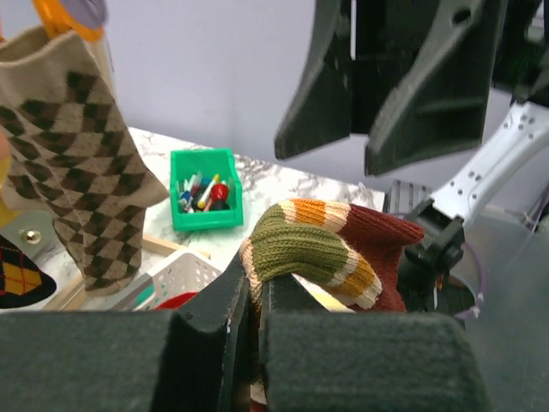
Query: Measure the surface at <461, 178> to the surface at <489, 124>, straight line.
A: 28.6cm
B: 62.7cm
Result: A
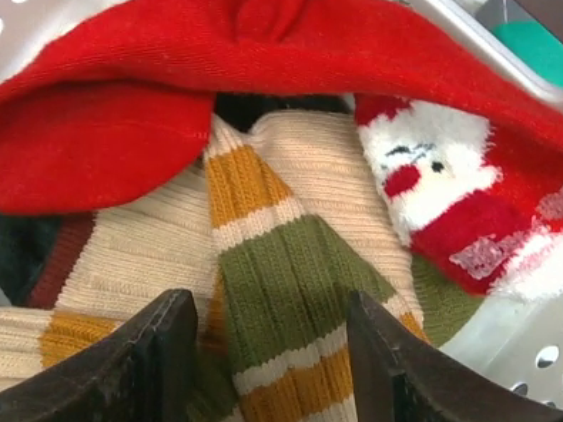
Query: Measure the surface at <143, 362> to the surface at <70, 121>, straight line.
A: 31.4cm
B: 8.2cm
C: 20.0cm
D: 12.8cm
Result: B
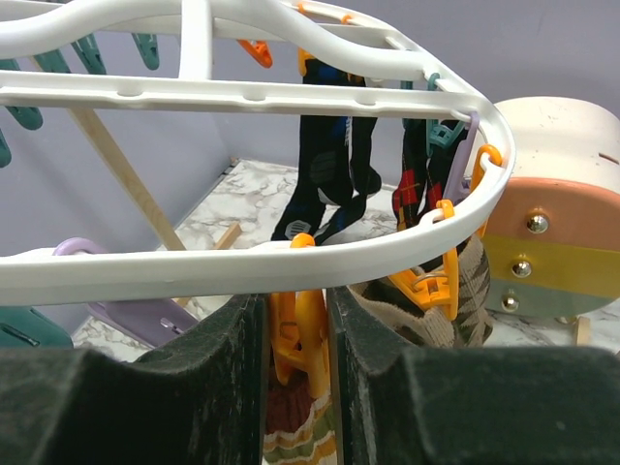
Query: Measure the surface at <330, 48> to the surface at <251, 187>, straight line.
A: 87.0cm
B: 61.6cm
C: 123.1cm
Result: B
